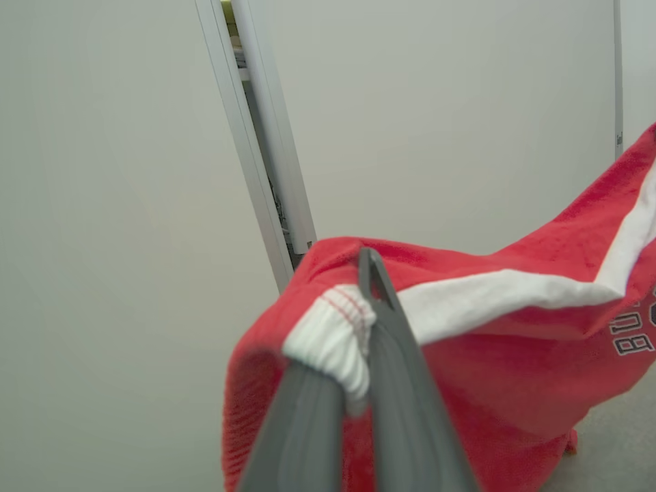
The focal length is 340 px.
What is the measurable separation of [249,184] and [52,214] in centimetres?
22.2

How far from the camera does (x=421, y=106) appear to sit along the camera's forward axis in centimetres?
59.6

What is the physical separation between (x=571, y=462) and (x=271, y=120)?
52.2 centimetres

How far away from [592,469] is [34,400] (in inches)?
23.07

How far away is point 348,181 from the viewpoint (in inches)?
21.86

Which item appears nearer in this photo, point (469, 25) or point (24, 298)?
point (24, 298)

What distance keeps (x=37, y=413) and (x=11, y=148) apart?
11.87 inches

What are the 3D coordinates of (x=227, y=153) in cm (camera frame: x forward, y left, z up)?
(46.2, 13.3, 12.4)

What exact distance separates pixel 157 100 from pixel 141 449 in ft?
1.498

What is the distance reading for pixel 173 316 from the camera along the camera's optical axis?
0.458 meters

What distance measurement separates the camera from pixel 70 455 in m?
0.422

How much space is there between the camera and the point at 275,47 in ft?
1.545

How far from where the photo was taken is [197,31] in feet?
1.390

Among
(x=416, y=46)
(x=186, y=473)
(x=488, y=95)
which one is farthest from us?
(x=488, y=95)

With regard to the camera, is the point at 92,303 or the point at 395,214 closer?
the point at 92,303

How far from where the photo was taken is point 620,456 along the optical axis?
9.34 inches

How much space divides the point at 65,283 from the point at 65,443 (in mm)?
203

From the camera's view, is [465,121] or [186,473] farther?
[465,121]

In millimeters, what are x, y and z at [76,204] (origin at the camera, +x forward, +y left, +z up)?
(397, 282, 46)

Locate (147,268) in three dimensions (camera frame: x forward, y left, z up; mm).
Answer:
(438, 225, -28)

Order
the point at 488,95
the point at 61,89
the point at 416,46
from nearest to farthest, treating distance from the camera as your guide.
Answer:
1. the point at 61,89
2. the point at 416,46
3. the point at 488,95

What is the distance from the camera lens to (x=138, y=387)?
0.449m

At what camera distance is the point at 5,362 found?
384 mm
